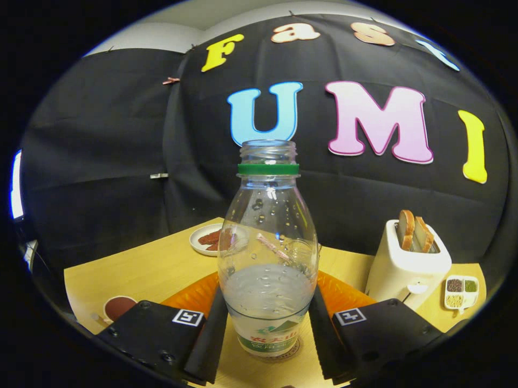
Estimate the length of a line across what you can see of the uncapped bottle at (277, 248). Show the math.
Physical span ~ 5.7 cm
Edges: (218, 248), (319, 248)
Span in the image = 319 - 218 = 101 px
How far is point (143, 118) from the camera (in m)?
0.731
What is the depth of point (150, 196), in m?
0.902
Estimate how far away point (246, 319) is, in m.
0.088
